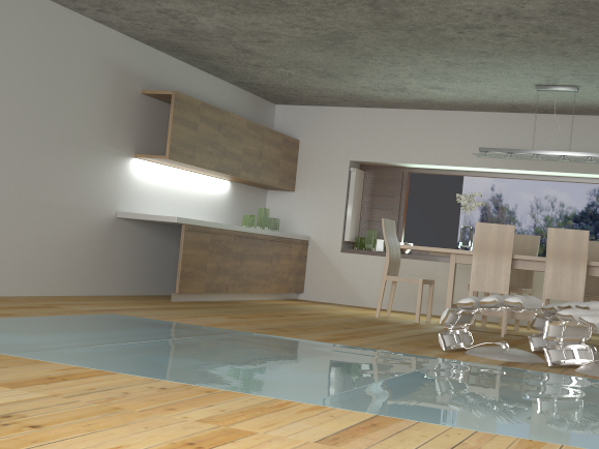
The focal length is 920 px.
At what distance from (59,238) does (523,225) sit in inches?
221

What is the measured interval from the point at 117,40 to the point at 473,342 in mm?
4254

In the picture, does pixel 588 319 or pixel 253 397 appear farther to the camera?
pixel 588 319

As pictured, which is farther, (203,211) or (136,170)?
(203,211)

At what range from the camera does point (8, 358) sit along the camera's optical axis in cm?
397

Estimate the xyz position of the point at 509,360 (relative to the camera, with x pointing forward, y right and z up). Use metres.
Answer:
(5.98, 1.38, -0.90)

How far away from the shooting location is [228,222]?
35.7 ft

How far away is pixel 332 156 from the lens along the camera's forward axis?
11.5m

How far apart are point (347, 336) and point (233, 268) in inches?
126

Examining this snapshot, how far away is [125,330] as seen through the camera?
18.4 ft

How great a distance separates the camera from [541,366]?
19.1 ft

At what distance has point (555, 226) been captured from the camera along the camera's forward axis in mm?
10794

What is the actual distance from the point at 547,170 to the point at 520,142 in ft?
1.49

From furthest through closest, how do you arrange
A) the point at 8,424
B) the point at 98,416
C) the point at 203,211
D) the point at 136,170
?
the point at 203,211 > the point at 136,170 > the point at 98,416 > the point at 8,424

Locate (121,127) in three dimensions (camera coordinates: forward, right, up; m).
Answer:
(8.73, -1.68, 0.91)

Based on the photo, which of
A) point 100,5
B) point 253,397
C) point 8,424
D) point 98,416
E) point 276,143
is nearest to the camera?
point 8,424

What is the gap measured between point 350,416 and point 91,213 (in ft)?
18.2

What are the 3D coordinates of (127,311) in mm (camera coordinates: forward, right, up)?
(7036, -1311, -669)

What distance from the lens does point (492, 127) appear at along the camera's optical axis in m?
10.7

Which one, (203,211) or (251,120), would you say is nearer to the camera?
(203,211)

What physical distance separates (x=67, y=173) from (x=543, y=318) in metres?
4.19

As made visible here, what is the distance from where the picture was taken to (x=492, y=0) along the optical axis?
20.9ft

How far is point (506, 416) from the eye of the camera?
12.0 feet
